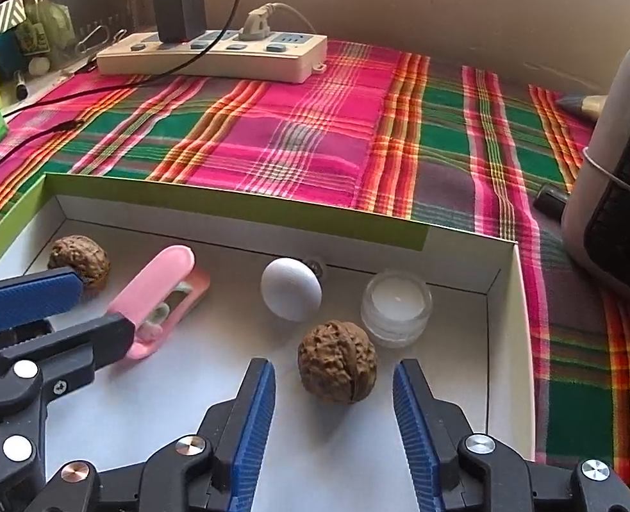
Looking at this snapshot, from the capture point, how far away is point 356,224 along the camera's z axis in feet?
0.521

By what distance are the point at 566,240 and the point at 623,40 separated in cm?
36.6

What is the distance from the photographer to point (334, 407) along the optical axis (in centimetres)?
13.7

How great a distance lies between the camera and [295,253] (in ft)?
0.586

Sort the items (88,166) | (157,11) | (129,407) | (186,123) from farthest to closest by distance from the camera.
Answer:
(157,11) → (186,123) → (88,166) → (129,407)

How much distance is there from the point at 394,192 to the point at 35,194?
0.204 metres

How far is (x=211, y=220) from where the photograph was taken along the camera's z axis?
17.7cm

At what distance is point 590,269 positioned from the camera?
0.170 m

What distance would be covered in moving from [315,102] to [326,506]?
0.908 ft

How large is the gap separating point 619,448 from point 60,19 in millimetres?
668

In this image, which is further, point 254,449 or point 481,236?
point 481,236

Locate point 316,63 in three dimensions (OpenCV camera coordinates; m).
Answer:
(0.000, -0.180, 0.339)

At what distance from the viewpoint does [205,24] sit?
0.363 metres

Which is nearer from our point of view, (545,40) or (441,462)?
(441,462)

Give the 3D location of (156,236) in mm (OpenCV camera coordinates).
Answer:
(-82, -11, 194)

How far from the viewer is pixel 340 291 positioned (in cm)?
17.0

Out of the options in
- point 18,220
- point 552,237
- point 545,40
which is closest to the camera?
point 18,220

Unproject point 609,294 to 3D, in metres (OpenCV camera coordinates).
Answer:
(0.159, 0.019, 0.170)

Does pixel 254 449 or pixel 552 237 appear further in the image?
pixel 552 237

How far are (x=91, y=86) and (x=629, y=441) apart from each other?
0.526 m

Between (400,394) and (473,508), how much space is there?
0.047m

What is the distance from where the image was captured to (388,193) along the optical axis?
220mm

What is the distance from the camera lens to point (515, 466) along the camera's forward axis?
0.066m
